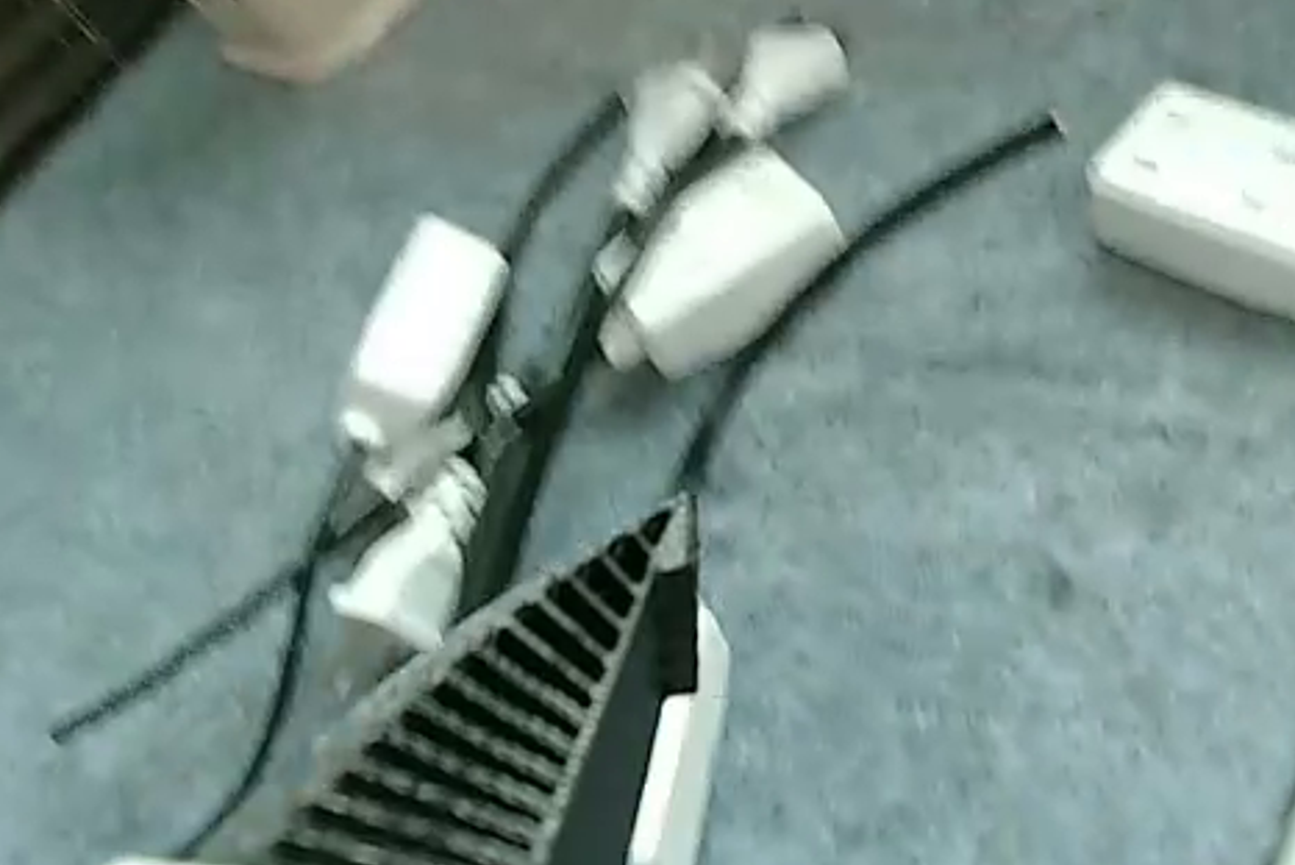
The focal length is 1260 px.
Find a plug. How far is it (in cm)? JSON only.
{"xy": [1246, 201], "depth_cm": 22.6}
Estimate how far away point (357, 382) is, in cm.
25.8
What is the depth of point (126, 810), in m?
0.240
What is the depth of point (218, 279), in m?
0.340
